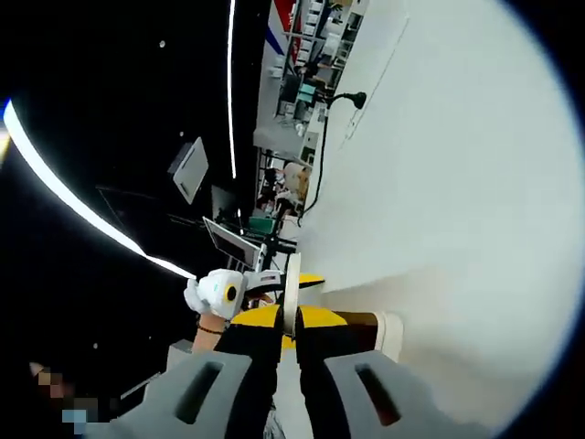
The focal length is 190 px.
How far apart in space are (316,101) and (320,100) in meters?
0.079

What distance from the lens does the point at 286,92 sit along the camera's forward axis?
3188 mm

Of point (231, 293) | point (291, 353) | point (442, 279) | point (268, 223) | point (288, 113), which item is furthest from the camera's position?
point (288, 113)

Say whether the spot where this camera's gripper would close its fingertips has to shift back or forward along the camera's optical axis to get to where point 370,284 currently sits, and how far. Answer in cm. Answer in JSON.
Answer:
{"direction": "forward", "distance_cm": 3.7}

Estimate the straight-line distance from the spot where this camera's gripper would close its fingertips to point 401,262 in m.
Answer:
0.079

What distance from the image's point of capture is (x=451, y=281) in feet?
0.249

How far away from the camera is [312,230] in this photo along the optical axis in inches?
20.84

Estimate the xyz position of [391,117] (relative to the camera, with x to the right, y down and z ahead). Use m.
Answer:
(0.128, -0.128, 0.194)

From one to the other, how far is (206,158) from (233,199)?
6.076ft

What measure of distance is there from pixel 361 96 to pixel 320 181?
31.1 centimetres

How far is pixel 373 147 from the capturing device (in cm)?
24.0

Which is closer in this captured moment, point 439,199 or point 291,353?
point 439,199

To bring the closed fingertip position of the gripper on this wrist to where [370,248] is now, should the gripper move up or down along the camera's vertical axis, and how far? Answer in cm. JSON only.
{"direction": "up", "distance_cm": 2.5}

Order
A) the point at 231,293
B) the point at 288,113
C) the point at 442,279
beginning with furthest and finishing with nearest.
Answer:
the point at 288,113
the point at 231,293
the point at 442,279

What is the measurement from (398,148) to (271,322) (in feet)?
0.639

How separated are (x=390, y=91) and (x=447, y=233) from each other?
22.1cm

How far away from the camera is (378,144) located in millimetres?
224

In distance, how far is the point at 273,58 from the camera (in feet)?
11.604

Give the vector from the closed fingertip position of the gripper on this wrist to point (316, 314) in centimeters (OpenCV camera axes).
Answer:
(0.3, -0.4, -3.3)

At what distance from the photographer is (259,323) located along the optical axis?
83 mm

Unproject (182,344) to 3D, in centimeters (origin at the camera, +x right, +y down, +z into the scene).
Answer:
(-260.1, 302.5, 339.6)

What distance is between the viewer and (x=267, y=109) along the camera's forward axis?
4742 mm

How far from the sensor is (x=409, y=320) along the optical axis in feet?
0.318

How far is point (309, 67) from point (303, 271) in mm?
4424

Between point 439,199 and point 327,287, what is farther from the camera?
point 327,287

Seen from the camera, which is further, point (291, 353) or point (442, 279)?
point (291, 353)

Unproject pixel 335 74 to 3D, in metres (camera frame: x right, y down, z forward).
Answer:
(0.917, -2.950, 3.047)
